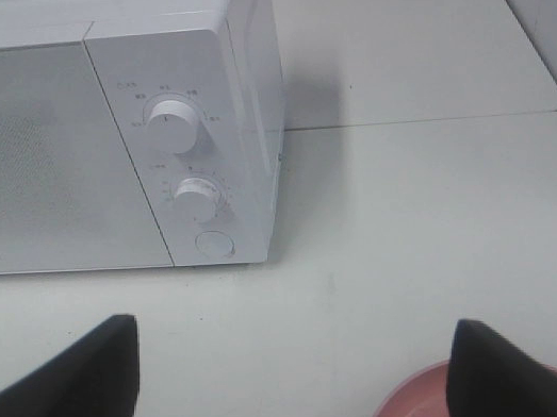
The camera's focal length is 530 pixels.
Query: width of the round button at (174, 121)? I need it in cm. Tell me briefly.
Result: 3.5 cm or so.
